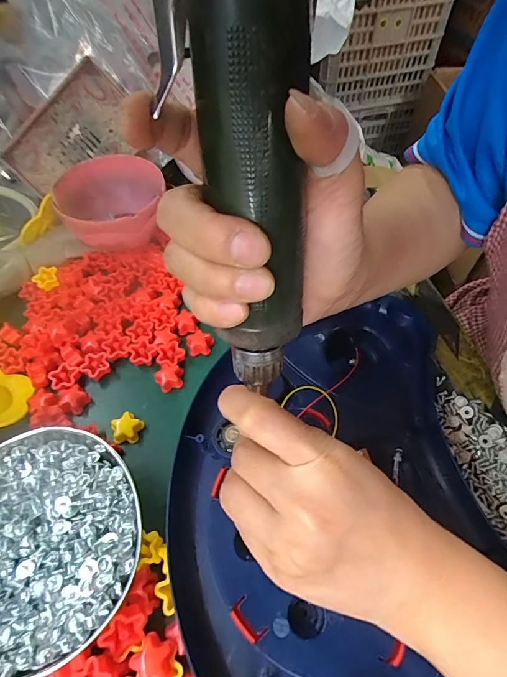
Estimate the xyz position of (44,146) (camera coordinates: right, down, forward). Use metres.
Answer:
(-0.241, -0.221, 0.424)

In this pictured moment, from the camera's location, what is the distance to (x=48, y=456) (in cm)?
25.9

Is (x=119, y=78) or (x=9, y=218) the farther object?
(x=9, y=218)

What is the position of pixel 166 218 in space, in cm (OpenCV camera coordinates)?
(-3.4, -4.7, 14.3)

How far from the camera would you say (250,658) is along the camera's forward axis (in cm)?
21.2

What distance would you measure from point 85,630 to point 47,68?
1.682 ft

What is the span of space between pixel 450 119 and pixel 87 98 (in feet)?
1.256

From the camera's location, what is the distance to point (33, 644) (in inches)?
7.91

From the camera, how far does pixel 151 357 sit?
0.339 m

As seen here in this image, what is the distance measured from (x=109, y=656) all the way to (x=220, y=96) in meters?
0.294

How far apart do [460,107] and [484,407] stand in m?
0.234

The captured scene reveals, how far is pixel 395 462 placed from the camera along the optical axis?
26.8cm

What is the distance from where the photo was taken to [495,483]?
0.922 ft

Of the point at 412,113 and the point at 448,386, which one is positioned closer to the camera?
the point at 448,386

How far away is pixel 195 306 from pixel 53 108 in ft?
1.362

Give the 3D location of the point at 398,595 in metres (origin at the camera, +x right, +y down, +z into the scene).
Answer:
(0.062, 0.111, 0.159)

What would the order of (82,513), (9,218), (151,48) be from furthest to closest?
1. (9,218)
2. (151,48)
3. (82,513)

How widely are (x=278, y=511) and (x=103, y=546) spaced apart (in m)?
0.137

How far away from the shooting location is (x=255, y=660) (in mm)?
210

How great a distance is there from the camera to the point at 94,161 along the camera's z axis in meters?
0.416

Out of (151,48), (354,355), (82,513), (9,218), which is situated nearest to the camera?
(82,513)

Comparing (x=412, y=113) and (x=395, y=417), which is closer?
(x=395, y=417)

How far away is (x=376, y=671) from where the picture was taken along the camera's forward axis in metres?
0.203
